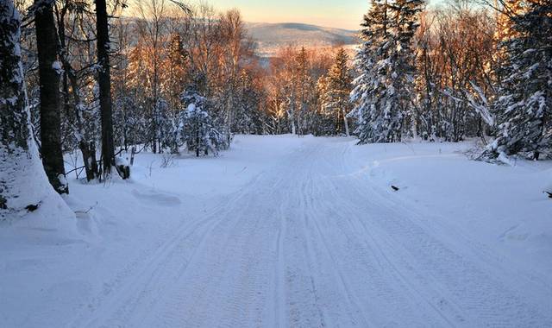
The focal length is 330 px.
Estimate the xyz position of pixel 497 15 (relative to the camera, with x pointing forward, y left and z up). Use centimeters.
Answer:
(1794, -1214, 816)

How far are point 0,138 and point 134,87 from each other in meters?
25.8

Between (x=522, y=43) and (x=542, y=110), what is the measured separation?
95.9 inches

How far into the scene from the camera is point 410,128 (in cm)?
3391

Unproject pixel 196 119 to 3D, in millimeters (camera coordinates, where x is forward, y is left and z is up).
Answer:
(19609, 4785, 2664)

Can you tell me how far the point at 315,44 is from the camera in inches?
2392

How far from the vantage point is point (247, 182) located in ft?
36.0

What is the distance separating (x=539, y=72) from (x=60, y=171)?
43.4 ft

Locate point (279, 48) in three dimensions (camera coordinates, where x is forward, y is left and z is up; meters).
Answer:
(49.66, -0.59, 17.49)

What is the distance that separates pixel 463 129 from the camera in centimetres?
3028

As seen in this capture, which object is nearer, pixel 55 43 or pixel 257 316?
pixel 257 316

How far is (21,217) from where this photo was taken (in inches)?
174

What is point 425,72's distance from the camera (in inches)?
941

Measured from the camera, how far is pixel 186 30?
72.1ft

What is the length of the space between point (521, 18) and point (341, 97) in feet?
115

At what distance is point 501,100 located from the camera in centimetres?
1145

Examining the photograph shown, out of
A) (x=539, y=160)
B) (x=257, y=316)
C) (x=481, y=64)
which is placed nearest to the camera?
(x=257, y=316)

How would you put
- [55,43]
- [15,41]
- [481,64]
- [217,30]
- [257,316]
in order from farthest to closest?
[217,30]
[481,64]
[55,43]
[15,41]
[257,316]

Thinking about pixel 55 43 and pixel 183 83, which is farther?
pixel 183 83

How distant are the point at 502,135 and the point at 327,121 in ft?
142

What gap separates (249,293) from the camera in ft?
12.1

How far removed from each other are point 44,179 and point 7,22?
6.94ft

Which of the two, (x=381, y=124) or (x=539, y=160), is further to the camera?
(x=381, y=124)
